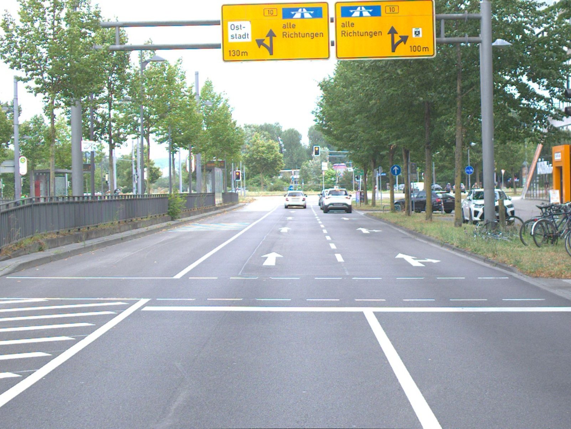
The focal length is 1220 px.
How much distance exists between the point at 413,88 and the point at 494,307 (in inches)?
1114

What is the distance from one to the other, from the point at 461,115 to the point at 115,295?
89.9 feet

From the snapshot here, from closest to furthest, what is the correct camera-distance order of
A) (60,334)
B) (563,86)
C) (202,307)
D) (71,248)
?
(60,334) → (202,307) → (71,248) → (563,86)

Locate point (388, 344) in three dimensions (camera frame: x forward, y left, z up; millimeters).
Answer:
(12115, -1023, -1279)

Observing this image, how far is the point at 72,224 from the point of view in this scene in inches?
1197

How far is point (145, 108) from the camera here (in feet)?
166

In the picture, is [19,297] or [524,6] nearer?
[19,297]

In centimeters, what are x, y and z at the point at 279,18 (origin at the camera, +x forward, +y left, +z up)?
(3642, 17, 578)

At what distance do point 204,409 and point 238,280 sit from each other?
38.7 feet

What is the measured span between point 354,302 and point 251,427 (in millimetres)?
8542

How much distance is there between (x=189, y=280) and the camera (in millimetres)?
20339

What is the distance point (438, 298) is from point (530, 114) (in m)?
27.6

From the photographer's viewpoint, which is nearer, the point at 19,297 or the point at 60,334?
the point at 60,334

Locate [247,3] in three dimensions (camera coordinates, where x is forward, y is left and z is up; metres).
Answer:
(36.39, 1.12, 6.22)

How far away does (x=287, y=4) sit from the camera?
119 feet

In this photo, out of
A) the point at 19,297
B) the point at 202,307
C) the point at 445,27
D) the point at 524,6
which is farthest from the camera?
the point at 524,6

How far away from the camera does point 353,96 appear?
169 ft

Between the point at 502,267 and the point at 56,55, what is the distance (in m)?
14.1

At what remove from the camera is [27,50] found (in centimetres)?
3231

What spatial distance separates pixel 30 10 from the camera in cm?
3217

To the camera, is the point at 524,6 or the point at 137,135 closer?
the point at 524,6

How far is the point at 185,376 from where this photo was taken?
1002 cm

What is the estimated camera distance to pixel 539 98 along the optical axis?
139 feet
